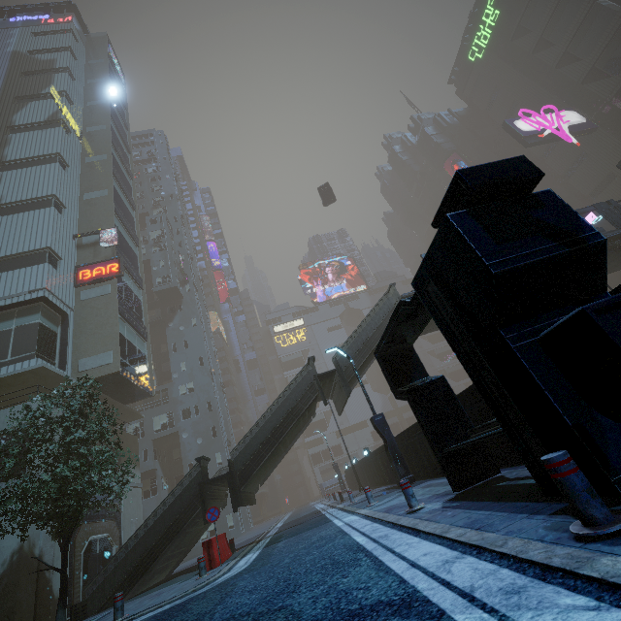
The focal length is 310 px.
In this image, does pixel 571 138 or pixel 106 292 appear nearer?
pixel 106 292

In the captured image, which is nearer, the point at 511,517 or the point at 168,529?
the point at 511,517

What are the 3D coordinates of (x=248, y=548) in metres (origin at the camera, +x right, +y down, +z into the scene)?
(-2.72, 10.51, 13.70)

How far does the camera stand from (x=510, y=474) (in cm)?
646

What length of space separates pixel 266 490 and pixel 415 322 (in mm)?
63205

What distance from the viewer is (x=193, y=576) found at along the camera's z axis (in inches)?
438

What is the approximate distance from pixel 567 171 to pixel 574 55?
17805 mm

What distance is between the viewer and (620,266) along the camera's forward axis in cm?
2627

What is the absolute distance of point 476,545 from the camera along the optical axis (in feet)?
10.9

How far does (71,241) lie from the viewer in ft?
84.4

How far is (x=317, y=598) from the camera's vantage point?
12.3 feet

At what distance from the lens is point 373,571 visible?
3877 mm

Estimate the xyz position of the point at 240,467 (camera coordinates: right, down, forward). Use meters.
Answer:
(-3.38, 7.53, 14.93)

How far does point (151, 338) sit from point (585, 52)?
81.2 meters

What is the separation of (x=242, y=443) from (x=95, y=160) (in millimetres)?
33954

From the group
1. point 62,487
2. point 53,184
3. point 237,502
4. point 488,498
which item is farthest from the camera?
point 53,184

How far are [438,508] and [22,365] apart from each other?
73.3 feet

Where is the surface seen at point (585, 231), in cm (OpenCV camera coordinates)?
(355, -102, 401)

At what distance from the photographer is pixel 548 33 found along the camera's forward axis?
54.0 m

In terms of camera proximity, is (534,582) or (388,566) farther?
(388,566)

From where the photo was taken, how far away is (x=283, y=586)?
4930 mm

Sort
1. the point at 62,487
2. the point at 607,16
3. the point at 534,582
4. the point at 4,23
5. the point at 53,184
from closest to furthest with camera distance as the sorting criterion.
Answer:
the point at 534,582 → the point at 62,487 → the point at 53,184 → the point at 4,23 → the point at 607,16

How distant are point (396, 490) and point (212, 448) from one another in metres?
26.9
